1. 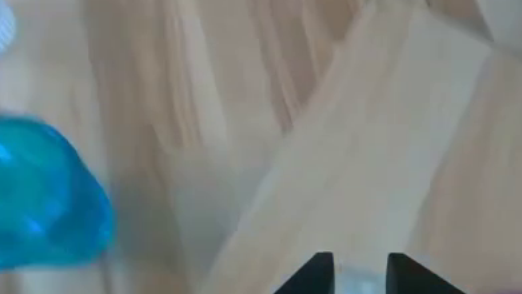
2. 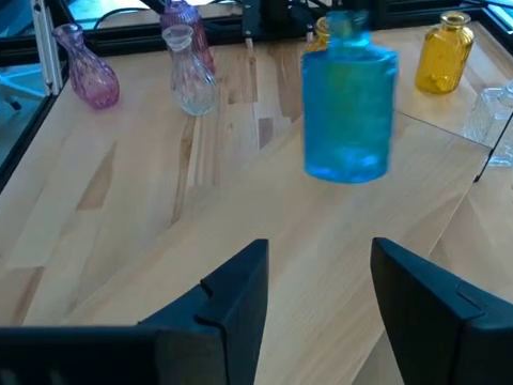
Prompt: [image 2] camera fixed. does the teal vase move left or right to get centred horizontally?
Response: left

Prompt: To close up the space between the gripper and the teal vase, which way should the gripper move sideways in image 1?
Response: left

